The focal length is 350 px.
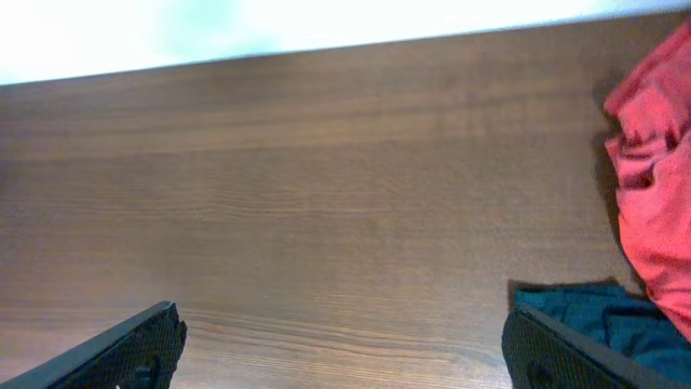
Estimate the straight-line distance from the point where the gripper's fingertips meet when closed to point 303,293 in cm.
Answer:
38.0

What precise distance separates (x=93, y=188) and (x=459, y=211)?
22.31 inches

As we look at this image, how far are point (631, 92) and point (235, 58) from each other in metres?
0.538

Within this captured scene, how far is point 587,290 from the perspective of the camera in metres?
0.387

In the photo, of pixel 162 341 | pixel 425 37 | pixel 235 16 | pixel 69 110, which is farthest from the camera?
pixel 69 110

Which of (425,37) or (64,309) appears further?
(64,309)

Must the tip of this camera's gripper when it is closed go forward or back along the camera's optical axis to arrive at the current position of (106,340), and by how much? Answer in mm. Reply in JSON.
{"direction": "back", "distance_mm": 26}

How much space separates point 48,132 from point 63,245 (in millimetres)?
209

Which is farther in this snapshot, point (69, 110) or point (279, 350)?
point (69, 110)

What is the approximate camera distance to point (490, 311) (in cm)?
40.8

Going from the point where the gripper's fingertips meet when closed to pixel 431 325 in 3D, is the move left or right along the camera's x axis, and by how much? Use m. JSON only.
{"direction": "right", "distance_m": 0.107}

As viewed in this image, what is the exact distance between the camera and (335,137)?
490mm

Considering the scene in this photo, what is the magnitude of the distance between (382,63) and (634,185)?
13.23 inches

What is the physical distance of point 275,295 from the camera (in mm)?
467

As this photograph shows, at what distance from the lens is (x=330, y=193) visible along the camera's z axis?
0.476 meters

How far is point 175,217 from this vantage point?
0.522 metres

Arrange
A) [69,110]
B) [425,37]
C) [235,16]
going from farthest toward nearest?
[69,110]
[425,37]
[235,16]

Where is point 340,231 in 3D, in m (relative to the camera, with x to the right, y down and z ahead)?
(-0.002, 0.050, 0.464)

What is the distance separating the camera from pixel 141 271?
517mm

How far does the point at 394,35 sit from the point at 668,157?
1.150 ft

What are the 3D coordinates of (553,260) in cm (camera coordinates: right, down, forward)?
(24.5, 7.8, 40.4)

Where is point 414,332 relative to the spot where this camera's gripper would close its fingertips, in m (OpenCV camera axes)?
(0.087, 0.132, 0.327)

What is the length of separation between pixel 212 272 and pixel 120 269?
0.156 m

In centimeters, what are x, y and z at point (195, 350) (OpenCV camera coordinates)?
(-20.1, 21.5, 47.7)

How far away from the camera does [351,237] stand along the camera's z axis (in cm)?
45.9

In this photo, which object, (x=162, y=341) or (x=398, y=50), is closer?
(x=162, y=341)

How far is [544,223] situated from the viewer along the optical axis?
1.357ft
